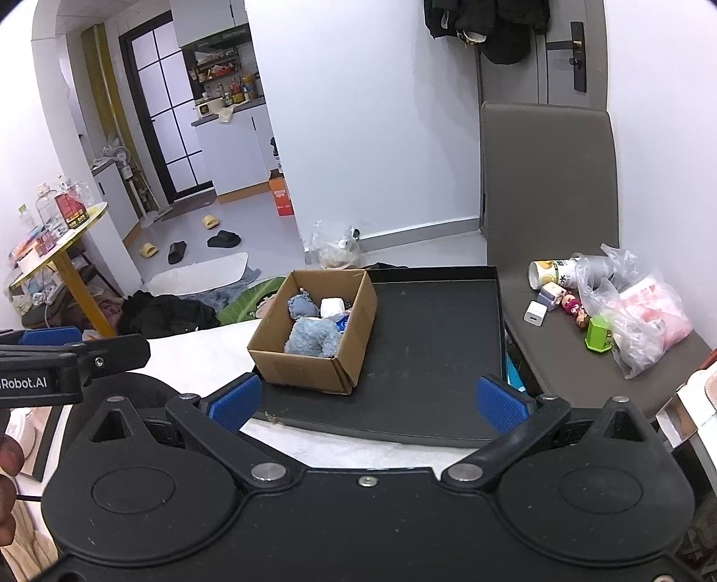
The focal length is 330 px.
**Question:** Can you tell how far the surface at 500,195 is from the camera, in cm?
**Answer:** 61.1 cm

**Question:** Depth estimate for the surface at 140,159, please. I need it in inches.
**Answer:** 96.6 in

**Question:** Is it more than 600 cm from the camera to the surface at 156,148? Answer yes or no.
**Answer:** no

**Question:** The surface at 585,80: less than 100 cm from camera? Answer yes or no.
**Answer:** yes

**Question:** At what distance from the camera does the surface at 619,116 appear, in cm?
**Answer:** 53.4 cm

